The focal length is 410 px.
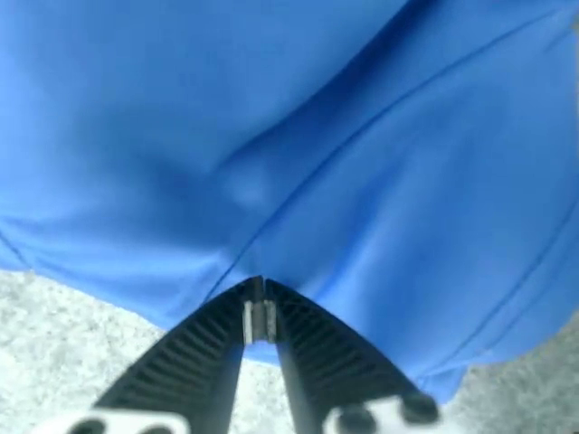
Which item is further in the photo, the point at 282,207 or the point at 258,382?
the point at 258,382

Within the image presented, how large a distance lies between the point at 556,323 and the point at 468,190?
5.8cm

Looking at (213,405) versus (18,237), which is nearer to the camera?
(213,405)

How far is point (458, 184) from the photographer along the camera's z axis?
12.4 cm

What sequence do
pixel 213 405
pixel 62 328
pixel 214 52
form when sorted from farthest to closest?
pixel 62 328
pixel 214 52
pixel 213 405

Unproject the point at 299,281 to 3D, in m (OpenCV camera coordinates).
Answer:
(0.004, 0.021, 0.134)

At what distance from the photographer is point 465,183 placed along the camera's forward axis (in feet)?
0.406

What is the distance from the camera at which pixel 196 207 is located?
126mm

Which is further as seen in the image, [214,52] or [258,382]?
[258,382]

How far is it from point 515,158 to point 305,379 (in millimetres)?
87

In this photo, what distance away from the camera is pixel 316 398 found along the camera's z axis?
3.29 inches

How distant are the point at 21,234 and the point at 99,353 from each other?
5.6 centimetres

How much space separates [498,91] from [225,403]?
108mm

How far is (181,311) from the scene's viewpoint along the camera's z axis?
0.134m

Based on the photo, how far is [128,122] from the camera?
4.52 inches

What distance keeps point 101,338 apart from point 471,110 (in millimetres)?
147

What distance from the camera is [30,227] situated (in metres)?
0.123

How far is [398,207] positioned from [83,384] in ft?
0.449

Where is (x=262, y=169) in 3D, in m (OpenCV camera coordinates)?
(-0.008, -0.015, 0.123)

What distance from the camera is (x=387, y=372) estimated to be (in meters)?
0.088

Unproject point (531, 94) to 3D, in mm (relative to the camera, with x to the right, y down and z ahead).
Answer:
(67, -34, 113)

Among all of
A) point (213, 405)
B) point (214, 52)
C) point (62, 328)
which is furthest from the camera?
point (62, 328)

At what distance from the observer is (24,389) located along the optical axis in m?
0.160
